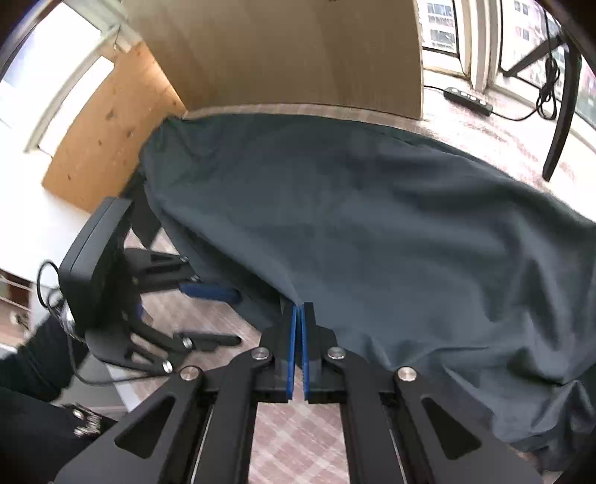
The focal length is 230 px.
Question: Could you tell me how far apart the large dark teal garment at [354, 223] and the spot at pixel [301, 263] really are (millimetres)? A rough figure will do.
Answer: 56 millimetres

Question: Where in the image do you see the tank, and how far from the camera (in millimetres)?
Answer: I can't tell, because I don't see any tank.

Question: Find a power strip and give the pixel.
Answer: [467, 98]

